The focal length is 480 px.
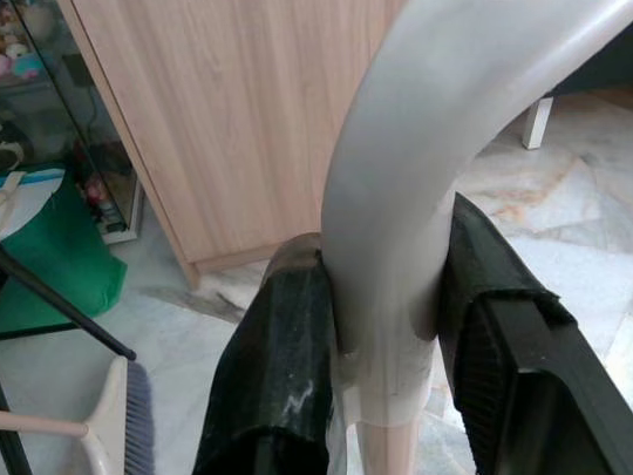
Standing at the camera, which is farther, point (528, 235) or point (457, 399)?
point (528, 235)

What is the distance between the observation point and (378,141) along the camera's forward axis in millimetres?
65

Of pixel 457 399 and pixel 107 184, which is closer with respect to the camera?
pixel 457 399

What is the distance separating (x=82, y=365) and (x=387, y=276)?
1.02 m

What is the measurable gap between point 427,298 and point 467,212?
1.7 centimetres

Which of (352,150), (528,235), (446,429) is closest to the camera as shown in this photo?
(352,150)

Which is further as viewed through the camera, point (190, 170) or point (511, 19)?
point (190, 170)

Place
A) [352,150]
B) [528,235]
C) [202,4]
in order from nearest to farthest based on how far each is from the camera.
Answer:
1. [352,150]
2. [202,4]
3. [528,235]

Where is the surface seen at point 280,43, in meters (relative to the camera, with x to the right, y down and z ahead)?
(-0.054, -0.294, 0.723)

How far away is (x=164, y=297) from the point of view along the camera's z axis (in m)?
1.04

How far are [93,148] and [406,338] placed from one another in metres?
1.12

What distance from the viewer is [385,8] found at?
0.71 m

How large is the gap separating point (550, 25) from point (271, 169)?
0.83 m

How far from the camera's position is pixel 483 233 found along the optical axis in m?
0.07

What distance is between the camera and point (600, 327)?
0.88m

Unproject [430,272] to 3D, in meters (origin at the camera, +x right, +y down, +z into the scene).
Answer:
(0.017, 0.005, 0.071)

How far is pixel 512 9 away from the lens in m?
0.07

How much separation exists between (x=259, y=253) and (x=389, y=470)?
3.015 ft

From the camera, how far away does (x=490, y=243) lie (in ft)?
0.24

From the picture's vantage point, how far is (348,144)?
0.07 meters

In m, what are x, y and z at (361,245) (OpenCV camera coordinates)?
(0.006, 0.001, 0.067)

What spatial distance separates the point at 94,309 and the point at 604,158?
1.30 metres

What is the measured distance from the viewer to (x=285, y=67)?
75.1 centimetres
